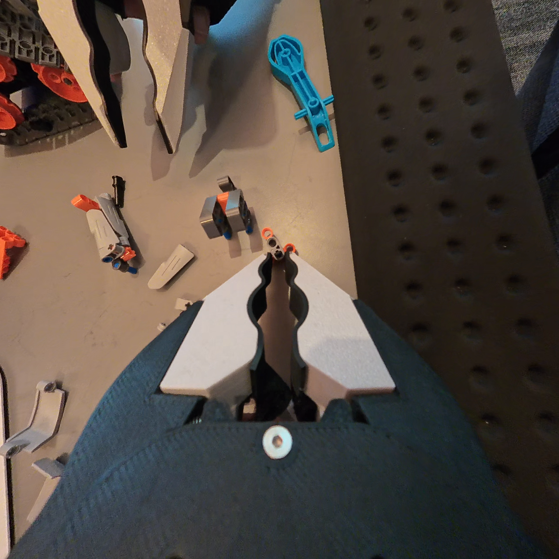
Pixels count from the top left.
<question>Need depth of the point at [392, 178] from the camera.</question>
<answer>0.138 m</answer>
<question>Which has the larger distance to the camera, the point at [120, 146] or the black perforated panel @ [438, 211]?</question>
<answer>The point at [120, 146]</answer>
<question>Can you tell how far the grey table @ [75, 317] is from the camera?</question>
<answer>0.186 m</answer>
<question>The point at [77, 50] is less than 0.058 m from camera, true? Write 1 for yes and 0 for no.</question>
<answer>0</answer>
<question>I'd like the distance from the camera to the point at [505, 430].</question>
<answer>0.110 m</answer>
